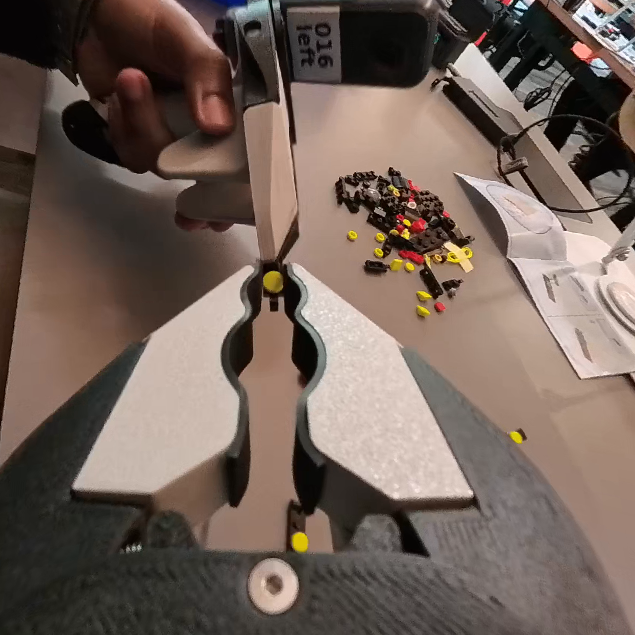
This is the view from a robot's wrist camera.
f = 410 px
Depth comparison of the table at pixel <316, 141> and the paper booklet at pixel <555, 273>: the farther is the paper booklet.
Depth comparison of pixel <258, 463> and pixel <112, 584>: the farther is pixel <258, 463>.
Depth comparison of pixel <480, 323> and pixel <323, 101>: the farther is pixel <323, 101>.
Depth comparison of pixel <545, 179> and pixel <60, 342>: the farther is pixel <545, 179>.
